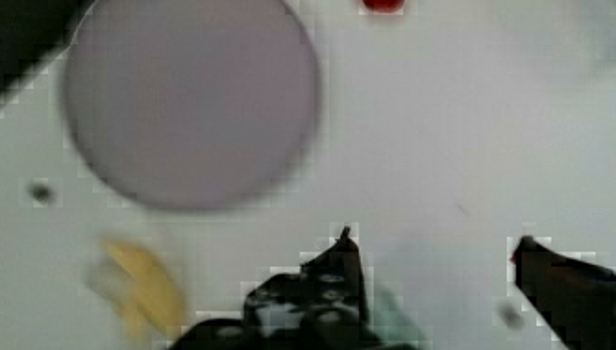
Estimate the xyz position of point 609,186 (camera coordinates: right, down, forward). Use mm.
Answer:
(307, 11, 573)

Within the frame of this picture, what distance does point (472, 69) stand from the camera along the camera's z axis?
0.574 m

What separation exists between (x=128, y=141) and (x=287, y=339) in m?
0.484

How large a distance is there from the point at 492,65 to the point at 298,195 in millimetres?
238

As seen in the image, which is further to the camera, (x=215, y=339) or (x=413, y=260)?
(x=413, y=260)

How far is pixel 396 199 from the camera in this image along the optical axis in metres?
0.573

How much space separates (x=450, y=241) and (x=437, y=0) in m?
0.245

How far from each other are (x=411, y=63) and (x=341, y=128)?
0.098m

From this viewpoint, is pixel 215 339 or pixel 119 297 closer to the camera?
pixel 215 339

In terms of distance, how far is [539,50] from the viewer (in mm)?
574

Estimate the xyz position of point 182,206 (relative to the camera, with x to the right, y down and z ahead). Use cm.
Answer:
(-12.3, 3.1, 56.7)

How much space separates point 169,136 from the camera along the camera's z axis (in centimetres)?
56.0

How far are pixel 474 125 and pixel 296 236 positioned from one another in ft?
0.696

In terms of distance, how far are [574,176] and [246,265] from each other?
34.3 centimetres

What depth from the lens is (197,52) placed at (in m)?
0.555

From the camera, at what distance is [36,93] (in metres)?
0.567

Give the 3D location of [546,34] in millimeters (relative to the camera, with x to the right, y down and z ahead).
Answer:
(245, -144, 574)

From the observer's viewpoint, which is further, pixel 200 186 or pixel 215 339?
pixel 200 186

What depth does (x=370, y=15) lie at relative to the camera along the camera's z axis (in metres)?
0.573

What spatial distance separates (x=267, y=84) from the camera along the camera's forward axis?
56.7cm

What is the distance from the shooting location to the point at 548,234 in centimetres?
57.2
